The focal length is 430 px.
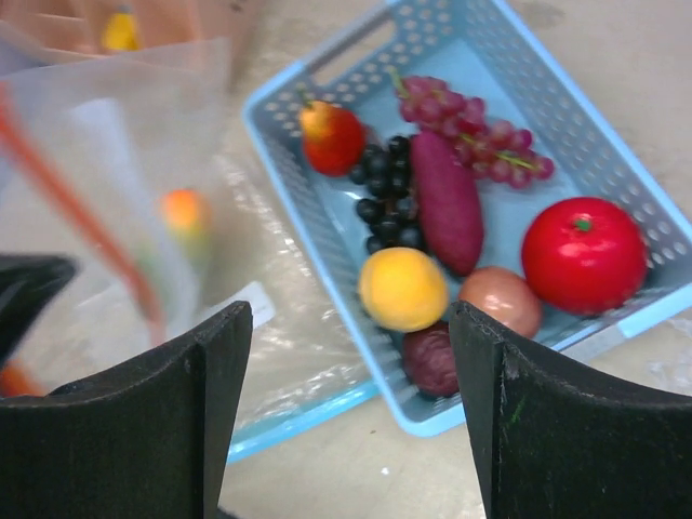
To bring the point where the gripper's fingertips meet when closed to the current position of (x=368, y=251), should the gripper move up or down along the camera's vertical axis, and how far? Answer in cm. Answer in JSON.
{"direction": "up", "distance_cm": 2.7}

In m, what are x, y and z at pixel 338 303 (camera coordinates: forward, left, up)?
(0.298, 0.010, -0.027)

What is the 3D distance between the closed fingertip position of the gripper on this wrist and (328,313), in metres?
0.235

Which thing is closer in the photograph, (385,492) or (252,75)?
(385,492)

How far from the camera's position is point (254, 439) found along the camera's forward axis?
35.0 cm

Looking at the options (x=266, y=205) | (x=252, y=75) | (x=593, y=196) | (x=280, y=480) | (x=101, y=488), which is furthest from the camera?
(x=252, y=75)

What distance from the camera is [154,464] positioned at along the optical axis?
7.8 centimetres

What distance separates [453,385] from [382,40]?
0.926ft

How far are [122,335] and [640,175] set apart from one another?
19.04 inches

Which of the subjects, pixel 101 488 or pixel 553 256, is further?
pixel 553 256

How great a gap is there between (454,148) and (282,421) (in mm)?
268

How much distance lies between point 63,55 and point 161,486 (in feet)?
2.001

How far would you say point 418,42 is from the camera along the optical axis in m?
0.361

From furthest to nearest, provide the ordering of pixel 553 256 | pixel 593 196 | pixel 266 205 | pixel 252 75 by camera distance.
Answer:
pixel 252 75 → pixel 266 205 → pixel 593 196 → pixel 553 256

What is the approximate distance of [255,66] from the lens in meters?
0.457

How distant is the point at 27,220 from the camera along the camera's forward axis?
0.526 metres

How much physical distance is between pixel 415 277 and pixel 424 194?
7.1 cm

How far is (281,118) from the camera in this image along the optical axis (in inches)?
14.69

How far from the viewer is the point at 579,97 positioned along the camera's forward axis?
27.0cm

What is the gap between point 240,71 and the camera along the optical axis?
46.2 centimetres

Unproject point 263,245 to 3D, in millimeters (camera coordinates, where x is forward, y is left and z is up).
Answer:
(415, 88, 19)

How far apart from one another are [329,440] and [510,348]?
0.307m

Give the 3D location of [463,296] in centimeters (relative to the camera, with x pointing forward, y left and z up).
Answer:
(30.6, -7.9, -2.3)

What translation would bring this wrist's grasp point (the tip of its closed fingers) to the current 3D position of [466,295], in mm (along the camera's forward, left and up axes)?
(154, -82, -6)

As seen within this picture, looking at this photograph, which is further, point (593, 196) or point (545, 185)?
point (545, 185)

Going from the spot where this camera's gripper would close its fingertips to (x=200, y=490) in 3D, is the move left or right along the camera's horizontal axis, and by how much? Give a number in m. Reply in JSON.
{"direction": "left", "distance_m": 0.035}

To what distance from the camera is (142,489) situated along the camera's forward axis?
0.074 meters
